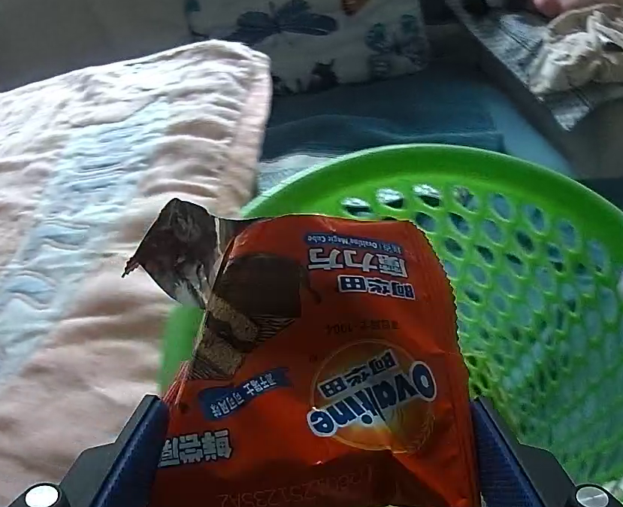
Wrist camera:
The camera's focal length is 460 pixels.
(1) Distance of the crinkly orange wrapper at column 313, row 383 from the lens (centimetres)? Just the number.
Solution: 10.0
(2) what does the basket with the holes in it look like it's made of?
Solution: plastic
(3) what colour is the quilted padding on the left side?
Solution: pale pink with light blue
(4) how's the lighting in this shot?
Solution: it's fairly dim and uneven, with the top of the scene in shadow and the left side a bit brighter.
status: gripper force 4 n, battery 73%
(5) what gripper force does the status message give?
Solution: 4 n
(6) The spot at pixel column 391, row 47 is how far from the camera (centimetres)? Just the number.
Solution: 106.5
